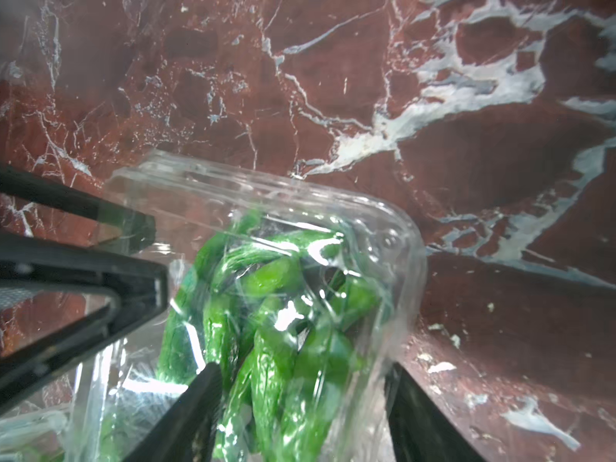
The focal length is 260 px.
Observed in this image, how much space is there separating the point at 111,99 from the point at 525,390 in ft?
1.08

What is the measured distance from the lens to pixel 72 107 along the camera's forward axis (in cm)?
24.0

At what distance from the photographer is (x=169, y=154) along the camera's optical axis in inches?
7.60

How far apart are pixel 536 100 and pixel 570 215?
0.157ft

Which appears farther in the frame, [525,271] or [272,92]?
[272,92]

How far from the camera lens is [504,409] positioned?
11.8cm

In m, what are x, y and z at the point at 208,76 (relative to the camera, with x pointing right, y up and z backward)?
(-0.070, 0.102, -0.179)

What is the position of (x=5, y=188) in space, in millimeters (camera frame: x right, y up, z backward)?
(-125, 16, -103)

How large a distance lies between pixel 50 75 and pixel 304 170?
0.30 metres

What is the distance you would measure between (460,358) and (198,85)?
0.22 m

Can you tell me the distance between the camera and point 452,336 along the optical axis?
126 mm

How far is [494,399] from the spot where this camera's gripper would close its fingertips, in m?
0.09

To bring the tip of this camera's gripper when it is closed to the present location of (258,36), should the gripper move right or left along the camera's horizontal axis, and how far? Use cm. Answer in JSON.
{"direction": "left", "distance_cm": 3.0}

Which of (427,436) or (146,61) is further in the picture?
(146,61)

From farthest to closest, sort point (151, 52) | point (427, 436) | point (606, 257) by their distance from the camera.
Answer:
point (151, 52)
point (606, 257)
point (427, 436)

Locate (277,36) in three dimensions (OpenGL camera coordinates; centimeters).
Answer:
(-1.9, 11.3, -16.0)

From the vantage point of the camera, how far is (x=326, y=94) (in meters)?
0.15

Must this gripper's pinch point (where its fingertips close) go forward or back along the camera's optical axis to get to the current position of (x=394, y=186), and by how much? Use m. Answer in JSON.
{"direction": "forward", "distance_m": 0.039}

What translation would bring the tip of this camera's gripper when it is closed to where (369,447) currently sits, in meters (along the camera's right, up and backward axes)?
(0.034, -0.055, -0.041)

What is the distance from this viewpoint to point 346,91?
14.4cm

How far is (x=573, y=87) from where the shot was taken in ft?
0.36

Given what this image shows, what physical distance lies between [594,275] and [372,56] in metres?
0.14

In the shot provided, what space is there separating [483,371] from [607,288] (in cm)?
5.7

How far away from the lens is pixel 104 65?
0.731 ft

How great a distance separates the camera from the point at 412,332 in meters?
0.13

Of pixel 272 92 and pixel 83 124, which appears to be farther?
pixel 83 124

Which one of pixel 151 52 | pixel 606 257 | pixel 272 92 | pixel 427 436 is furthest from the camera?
pixel 151 52
